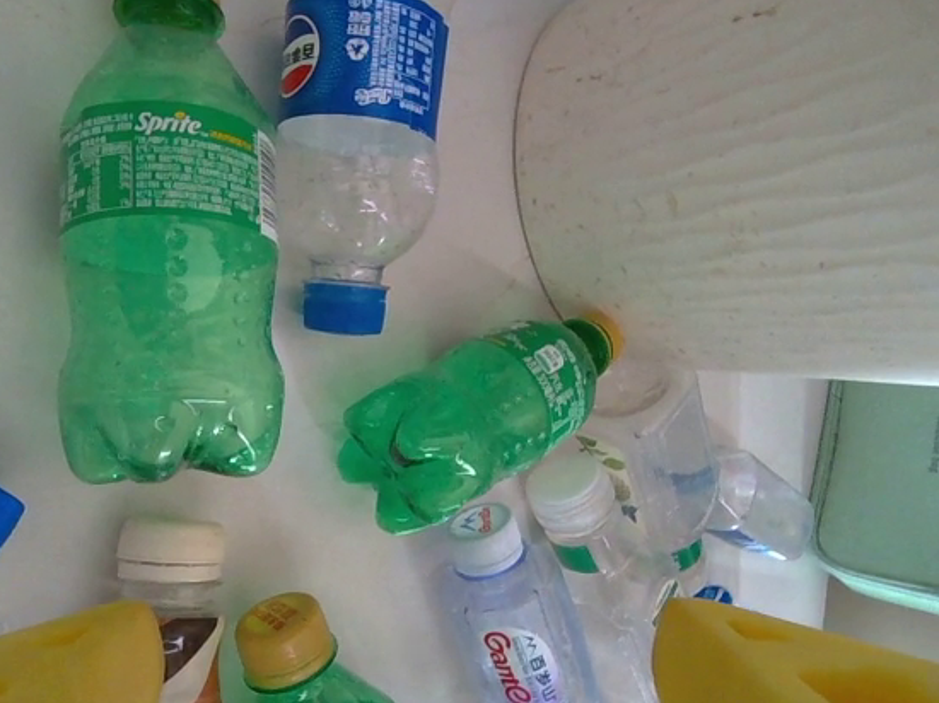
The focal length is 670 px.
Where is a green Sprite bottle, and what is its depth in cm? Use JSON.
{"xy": [173, 381], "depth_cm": 17.0}
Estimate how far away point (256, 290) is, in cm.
19.0
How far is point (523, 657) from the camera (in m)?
0.281
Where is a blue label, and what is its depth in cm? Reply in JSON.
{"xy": [366, 45], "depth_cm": 21.4}
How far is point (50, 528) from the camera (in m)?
0.205
